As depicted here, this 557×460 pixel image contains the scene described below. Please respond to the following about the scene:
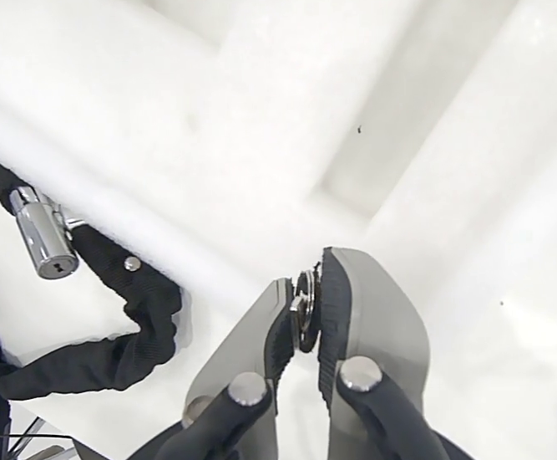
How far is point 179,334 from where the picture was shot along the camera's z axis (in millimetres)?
238

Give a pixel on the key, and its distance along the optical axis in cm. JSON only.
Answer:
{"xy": [304, 312], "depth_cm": 11.3}

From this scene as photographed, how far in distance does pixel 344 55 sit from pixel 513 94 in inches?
2.00

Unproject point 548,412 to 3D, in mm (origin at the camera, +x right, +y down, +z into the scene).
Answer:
(127, 86, 167)

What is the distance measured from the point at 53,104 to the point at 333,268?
13.2 centimetres

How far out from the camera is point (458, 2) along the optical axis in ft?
0.375

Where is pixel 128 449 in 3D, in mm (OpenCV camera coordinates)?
(-121, 172, 300)

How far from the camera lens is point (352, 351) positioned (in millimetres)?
86

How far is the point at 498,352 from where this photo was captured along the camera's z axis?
168mm

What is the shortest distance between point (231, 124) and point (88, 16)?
6.3 cm

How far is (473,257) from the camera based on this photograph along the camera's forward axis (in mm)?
127

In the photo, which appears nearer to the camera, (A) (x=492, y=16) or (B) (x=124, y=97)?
(A) (x=492, y=16)

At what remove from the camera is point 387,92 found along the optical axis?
0.420ft

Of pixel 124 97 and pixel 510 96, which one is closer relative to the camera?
pixel 510 96

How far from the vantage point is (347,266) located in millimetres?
104

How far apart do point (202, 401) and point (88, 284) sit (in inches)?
7.73

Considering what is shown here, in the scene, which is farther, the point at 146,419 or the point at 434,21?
the point at 146,419

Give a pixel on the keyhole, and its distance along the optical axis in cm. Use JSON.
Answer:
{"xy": [58, 266], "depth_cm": 19.8}

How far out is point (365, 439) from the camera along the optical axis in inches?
2.89
